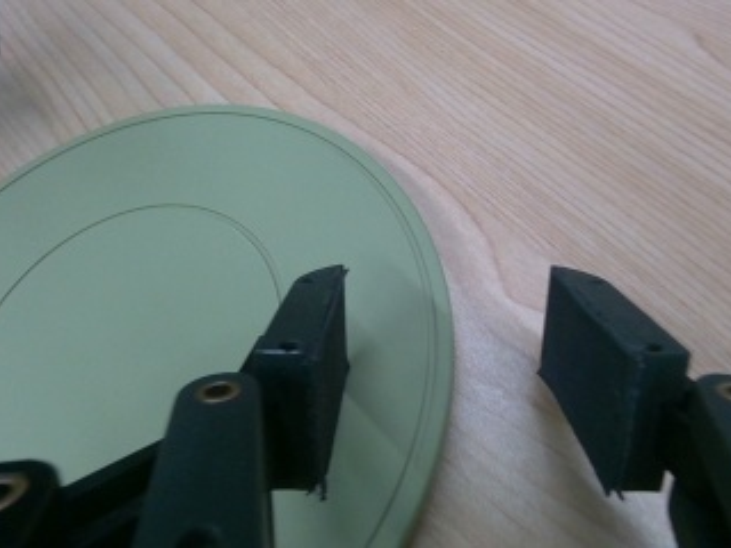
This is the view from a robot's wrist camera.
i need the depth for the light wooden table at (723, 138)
0.133 m.
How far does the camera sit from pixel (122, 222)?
0.139 m.
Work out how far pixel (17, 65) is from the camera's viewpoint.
0.217 m.
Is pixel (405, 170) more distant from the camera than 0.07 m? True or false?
True.
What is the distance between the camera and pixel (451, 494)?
0.108 m.
